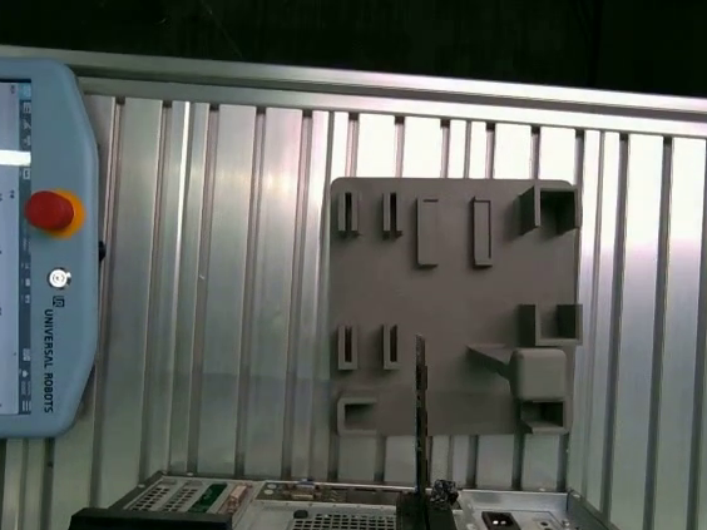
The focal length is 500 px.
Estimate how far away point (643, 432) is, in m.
0.432
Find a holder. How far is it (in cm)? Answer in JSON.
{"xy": [455, 301], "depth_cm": 42.0}
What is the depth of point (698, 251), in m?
0.436
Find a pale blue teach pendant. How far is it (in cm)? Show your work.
Position in the image: (30, 251)
Edge pixels: (45, 60), (45, 436)
Span in pixels = 436 - 60 = 376 px
Real span ≈ 29.1 cm
Distance = focal length × real span / span in pixels = 500 × 29.1 / 376 = 38.7 cm
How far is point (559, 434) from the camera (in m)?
0.388
